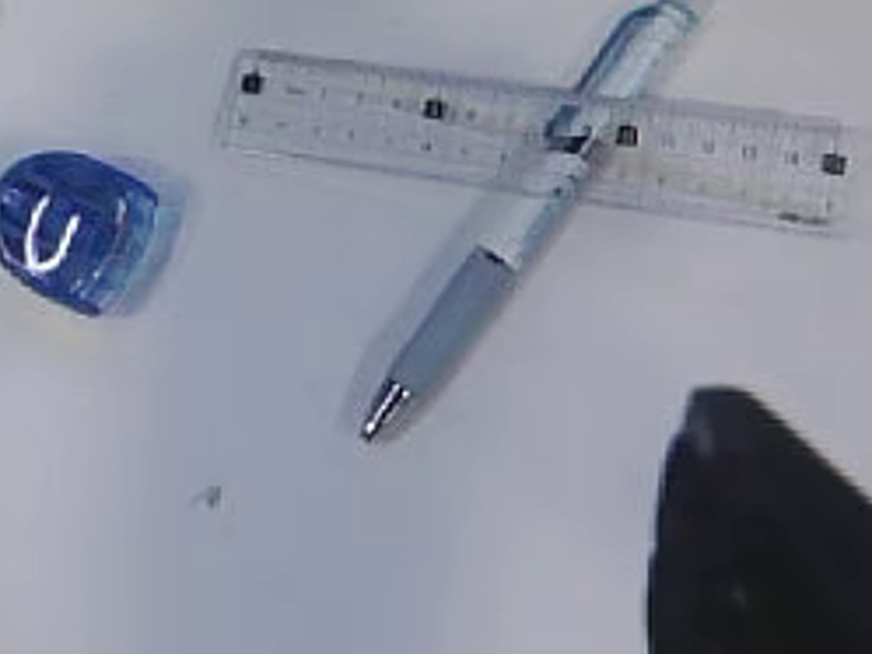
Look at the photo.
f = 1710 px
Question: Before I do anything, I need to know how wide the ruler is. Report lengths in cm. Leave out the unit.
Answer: 2.7

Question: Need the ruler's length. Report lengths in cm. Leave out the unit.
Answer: 16.1

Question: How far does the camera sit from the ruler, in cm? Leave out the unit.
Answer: 43.5

